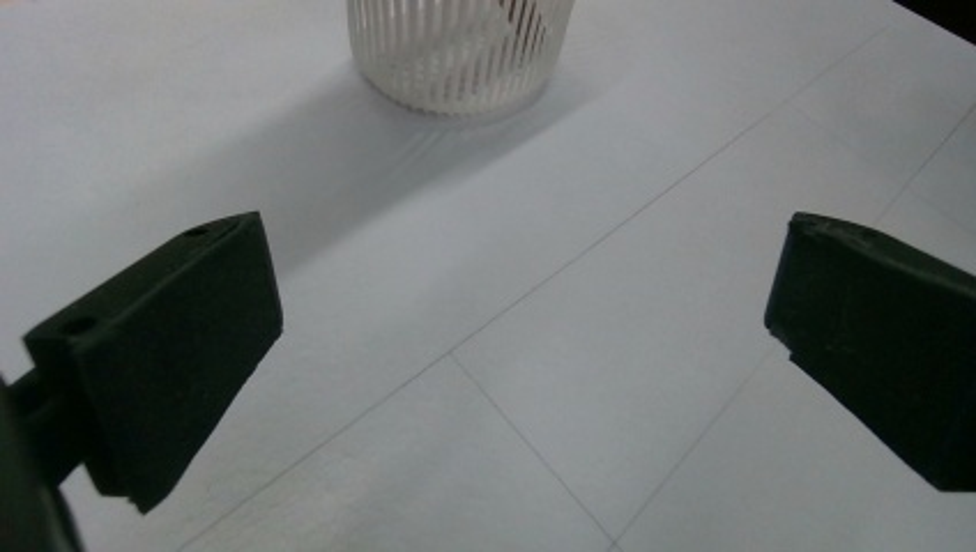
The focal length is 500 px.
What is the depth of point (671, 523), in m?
0.186
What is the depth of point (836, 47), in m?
0.399
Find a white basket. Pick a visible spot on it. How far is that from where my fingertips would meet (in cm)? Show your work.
Where the fingertips would meet: at (510, 254), depth ≈ 10.8 cm
White basket: at (456, 56), depth ≈ 23.9 cm
Ahead = object depth - fingertip depth = 23.9 - 10.8 = 13.1 cm
Right of the fingertips ≈ -2.0 cm
Down from the fingertips ≈ -10.1 cm
Total distance = √(ahead² + right² + down²) = √(13.1² + (-2.0)² + (-10.1)²) = 16.7 cm
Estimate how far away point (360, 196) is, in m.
0.240
